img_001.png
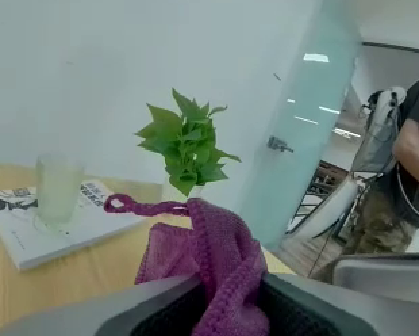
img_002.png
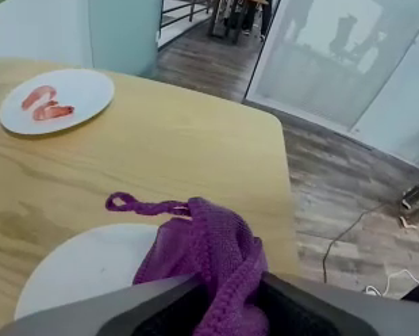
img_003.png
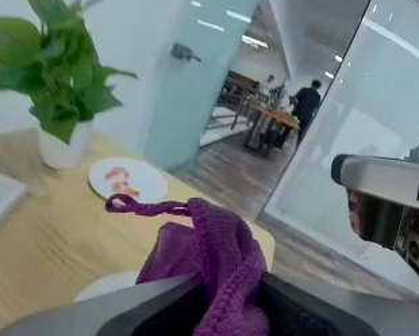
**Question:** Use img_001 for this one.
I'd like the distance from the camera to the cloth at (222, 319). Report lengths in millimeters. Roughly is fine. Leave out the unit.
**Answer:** 69

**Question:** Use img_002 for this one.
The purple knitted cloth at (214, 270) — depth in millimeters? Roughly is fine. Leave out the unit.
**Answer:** 95

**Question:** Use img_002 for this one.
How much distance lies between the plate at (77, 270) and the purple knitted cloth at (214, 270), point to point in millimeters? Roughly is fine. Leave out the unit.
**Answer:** 100

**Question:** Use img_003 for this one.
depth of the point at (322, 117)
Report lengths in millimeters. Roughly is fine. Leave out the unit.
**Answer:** 1516

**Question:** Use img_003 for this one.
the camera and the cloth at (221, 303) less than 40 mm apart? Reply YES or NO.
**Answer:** NO

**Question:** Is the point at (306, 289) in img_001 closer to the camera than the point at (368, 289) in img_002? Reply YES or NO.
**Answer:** YES

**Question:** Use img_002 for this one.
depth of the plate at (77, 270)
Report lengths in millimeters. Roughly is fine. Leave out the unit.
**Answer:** 121

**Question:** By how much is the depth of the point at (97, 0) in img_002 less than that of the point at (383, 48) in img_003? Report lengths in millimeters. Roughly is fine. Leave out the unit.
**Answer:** 430

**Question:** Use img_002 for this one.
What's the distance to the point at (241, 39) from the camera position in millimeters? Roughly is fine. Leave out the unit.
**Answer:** 3004

